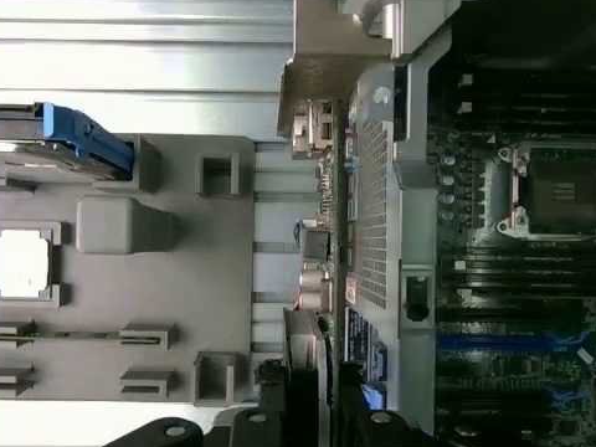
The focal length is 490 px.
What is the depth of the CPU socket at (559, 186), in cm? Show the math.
Real size ≈ 7.4 cm
Endpoints: (559, 240), (560, 143)
Size in the image = sqrt((560 - 559)^2 + (240 - 143)^2) = 97 px
Distance = focal length * real size / size in the image = 490 * 7.4 / 97 = 37.4 cm
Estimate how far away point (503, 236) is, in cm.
37.1
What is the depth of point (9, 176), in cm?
33.8
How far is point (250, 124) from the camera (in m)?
0.387
